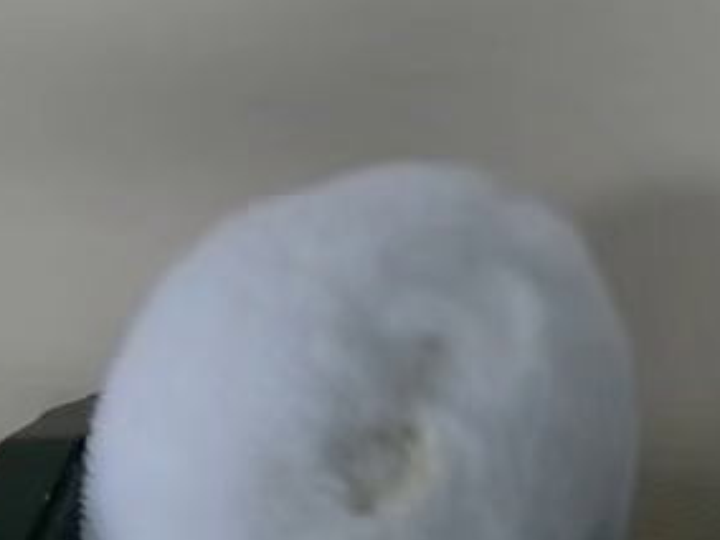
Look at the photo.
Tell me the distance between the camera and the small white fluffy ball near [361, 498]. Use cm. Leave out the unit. 6.7
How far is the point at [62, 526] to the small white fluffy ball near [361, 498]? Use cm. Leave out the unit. 2.0
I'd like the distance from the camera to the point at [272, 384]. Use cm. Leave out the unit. 6.7
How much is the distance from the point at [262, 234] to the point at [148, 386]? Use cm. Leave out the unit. 1.5
